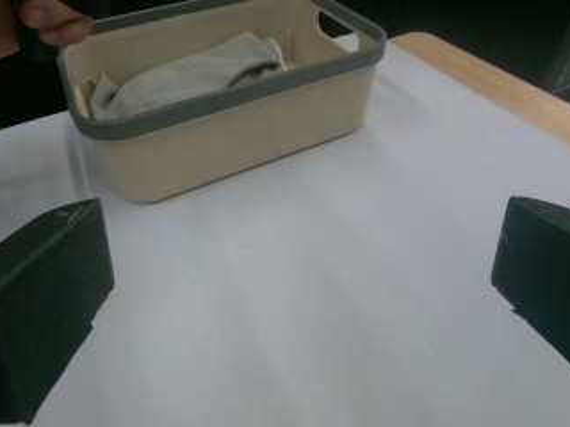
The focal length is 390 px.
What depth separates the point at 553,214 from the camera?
0.077 meters

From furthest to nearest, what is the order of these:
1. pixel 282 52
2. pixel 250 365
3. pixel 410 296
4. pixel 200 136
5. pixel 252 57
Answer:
1. pixel 282 52
2. pixel 252 57
3. pixel 200 136
4. pixel 410 296
5. pixel 250 365

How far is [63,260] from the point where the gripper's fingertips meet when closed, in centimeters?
6.3

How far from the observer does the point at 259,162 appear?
1.158 ft

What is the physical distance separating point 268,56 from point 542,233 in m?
0.388

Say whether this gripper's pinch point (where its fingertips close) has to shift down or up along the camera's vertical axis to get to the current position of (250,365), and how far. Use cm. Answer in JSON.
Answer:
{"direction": "down", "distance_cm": 8.6}

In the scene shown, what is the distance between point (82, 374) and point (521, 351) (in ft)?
0.879

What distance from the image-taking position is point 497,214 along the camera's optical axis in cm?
31.5

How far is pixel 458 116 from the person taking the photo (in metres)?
0.410

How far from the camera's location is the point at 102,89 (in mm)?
388

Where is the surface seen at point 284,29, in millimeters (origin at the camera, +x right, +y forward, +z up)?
(-1, 465, 222)

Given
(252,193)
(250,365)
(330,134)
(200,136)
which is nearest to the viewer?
(250,365)

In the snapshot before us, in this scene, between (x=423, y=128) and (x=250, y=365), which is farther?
(x=423, y=128)

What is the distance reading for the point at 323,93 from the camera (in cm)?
33.1

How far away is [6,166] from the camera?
371mm

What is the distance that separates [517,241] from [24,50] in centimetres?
29.2

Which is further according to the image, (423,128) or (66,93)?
(423,128)

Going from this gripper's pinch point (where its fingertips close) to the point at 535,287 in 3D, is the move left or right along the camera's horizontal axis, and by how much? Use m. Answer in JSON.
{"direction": "right", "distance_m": 0.045}

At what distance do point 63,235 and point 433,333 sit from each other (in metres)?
0.234

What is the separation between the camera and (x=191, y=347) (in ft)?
0.797

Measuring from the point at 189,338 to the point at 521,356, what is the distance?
0.204 m

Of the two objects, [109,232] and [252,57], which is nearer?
[109,232]

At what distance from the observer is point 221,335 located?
248 mm

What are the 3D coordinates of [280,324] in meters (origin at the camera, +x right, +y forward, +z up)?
(-0.003, 0.253, -0.073)

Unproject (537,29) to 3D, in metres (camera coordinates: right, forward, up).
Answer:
(0.815, 1.267, 0.597)

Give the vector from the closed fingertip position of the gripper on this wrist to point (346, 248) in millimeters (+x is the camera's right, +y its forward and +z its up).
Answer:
(41, 183, -20)

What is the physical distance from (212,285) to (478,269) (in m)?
0.190
